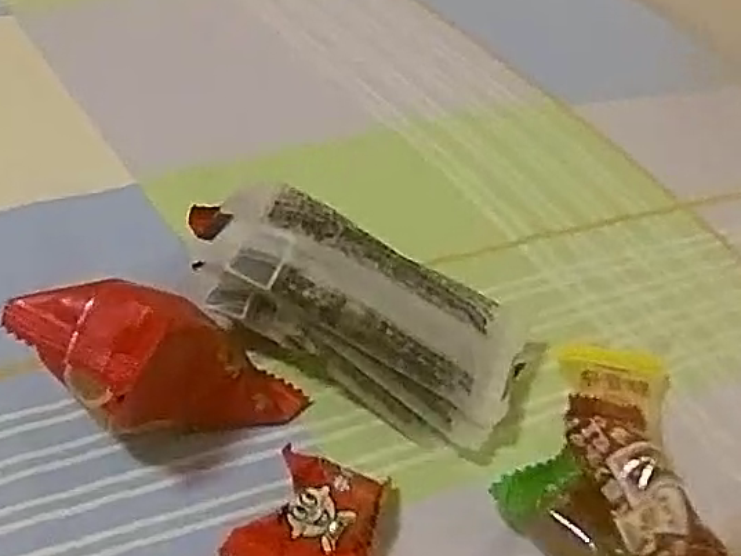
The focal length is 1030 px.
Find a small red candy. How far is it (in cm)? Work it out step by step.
Position in the image: (131, 352)
Edges: (103, 420), (197, 306)
Apparent size = sqrt((197 - 103)^2 + (420 - 306)^2) = 148 px
Physical size ≈ 3.4 cm
Depth = focal length * physical size / apparent size = 1030 * 3.4 / 148 = 23.7 cm
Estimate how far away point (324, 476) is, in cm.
22.7
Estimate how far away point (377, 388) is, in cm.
25.4
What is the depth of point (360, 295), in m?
0.250
